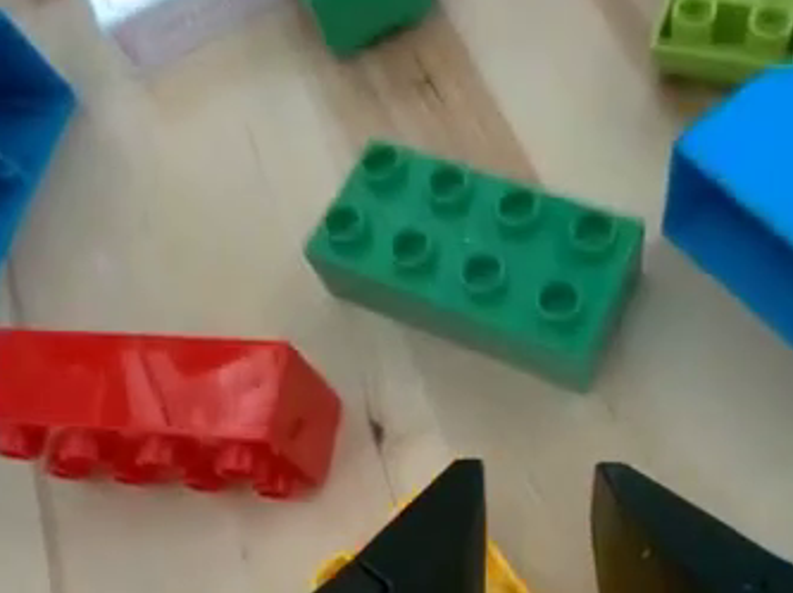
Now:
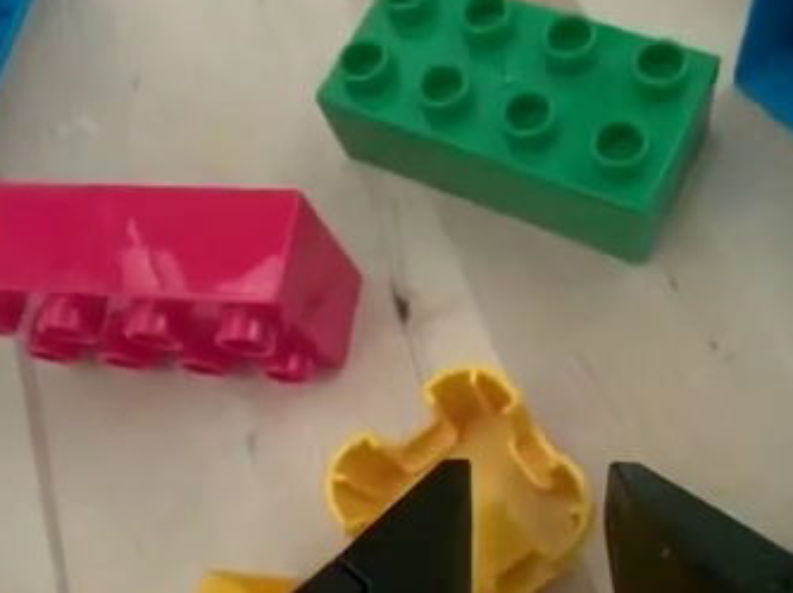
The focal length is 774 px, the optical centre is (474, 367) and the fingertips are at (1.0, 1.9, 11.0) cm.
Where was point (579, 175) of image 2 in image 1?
[526, 325]
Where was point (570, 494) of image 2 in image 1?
out of view
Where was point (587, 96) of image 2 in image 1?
[531, 258]
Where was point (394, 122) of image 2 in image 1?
[368, 274]
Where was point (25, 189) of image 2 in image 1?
[48, 336]
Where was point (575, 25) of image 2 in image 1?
[521, 196]
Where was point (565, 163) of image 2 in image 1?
[514, 314]
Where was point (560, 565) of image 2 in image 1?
out of view
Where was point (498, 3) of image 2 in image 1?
[458, 175]
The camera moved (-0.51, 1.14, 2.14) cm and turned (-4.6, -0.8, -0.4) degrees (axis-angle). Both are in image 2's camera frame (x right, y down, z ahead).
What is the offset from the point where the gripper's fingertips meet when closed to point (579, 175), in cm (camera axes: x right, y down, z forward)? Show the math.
In image 1: (526, 325)
Lens distortion: small
Without the rotation = (526, 325) rotated by (4.6, 0.8, 0.4) degrees = (538, 263)
Disparity in y = 263 - 175 = 88 px
Pixels from centre = 263 - 367 = -104 px
Depth = (focal length · move down - pixels from centre · move ahead) / disparity = (774 · 1.14 - (-104) · 2.14) / 88 = (882.36 - (-222.56)) / 88 = 1104.92 / 88 = 12.6 cm
Right of the camera = (x - centre x) · depth / focal length = (579 - 474) · 12.6 / 774 = 1.7 cm
Down from the camera = (y - centre y) · depth / focal length = (175 - 367) · 12.6 / 774 = -3.1 cm
Offset = (right, down, depth) - fingertips = (1.7, -3.1, 12.6) - (1.0, 1.9, 11.0) = (0.7, -5.0, 1.6) cm
Is that point where the fingertips would close? no
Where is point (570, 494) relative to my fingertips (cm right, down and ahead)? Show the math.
In image 1: out of view, so can't triangulate
Estimated depth ≈ 11.1 cm
Right of the camera = (x - centre x) · depth / focal length = (570 - 474) · 11.1 / 774 = 1.4 cm
Down from the camera = (y - centre y) · depth / focal length = (494 - 367) · 11.1 / 774 = 1.8 cm
Offset = (right, down, depth) - fingertips = (1.4, 1.8, 11.1) - (1.0, 1.9, 11.0) = (0.4, -0.1, 0.1) cm
Is that point where the fingertips would close? yes
